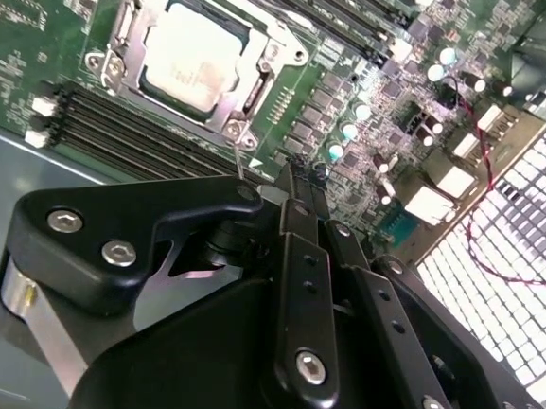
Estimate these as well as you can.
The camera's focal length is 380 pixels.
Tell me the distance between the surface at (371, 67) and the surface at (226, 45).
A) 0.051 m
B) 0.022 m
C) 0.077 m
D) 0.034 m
C
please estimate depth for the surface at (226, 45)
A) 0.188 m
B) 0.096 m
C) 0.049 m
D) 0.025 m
A
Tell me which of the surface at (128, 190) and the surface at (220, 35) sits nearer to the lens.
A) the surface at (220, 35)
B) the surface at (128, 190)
B
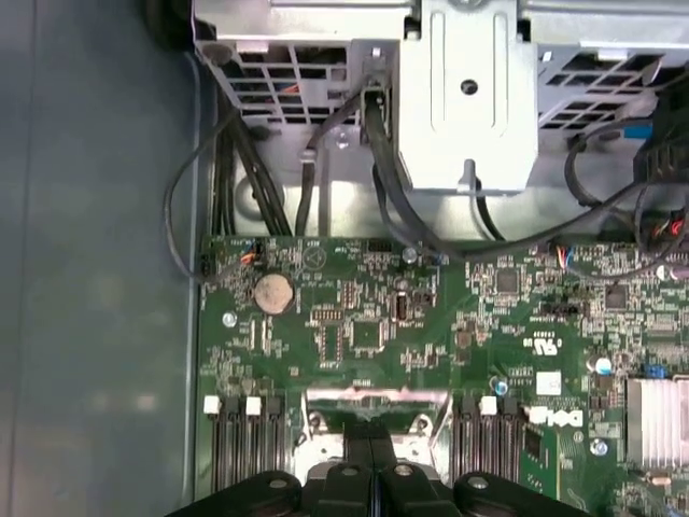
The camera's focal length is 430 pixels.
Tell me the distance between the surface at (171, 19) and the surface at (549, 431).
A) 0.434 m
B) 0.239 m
B
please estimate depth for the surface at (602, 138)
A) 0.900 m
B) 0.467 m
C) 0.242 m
C
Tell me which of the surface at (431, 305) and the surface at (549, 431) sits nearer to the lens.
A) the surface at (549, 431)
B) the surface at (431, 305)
A
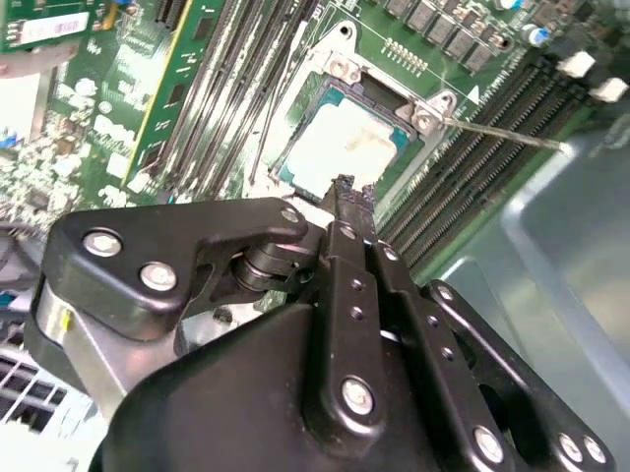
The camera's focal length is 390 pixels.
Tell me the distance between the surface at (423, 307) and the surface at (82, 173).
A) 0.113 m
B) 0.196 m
B
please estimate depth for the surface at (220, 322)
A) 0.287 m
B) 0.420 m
A
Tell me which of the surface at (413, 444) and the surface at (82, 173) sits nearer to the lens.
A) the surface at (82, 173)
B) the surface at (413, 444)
B
